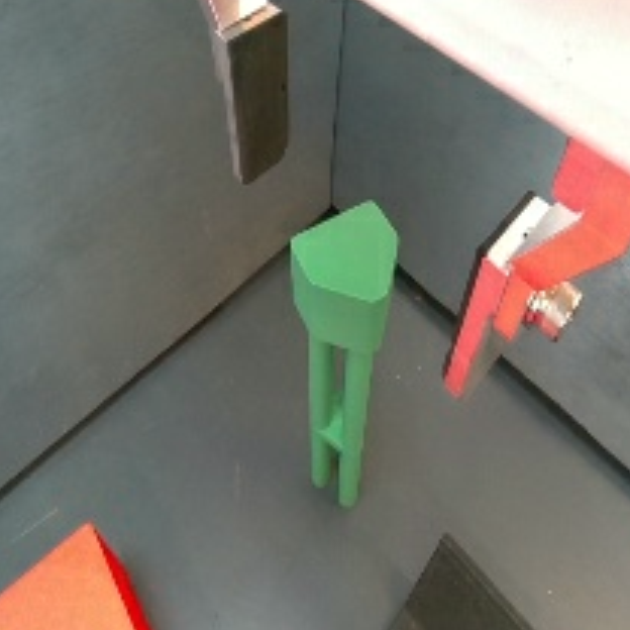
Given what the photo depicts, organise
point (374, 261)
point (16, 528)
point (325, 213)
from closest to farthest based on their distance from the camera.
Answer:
1. point (374, 261)
2. point (16, 528)
3. point (325, 213)

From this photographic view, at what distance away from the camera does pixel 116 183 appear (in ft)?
1.06

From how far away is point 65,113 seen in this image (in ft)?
1.01

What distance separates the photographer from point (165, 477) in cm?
30.1

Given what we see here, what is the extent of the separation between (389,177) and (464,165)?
0.200 ft

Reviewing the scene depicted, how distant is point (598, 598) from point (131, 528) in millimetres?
276

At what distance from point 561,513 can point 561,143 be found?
7.22 inches

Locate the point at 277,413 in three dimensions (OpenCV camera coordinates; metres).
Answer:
(-0.026, 0.051, 0.323)

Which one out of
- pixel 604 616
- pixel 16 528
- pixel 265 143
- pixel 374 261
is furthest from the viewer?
pixel 16 528

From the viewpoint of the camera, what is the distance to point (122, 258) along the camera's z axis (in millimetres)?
325

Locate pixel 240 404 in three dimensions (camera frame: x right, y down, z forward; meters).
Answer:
(-0.051, 0.046, 0.327)

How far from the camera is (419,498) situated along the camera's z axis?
0.960 ft

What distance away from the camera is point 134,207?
1.077 feet

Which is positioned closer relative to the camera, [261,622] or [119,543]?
[261,622]

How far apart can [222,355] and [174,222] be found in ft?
0.26

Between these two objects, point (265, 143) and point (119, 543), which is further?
point (119, 543)

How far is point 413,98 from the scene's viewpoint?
0.38m

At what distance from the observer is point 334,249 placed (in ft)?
0.61

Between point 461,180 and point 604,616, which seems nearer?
point 604,616

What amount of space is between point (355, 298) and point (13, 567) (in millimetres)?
245

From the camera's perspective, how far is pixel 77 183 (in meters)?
0.31

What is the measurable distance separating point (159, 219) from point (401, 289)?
7.34 inches

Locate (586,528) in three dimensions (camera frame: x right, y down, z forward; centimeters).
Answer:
(16.6, 9.8, 28.1)
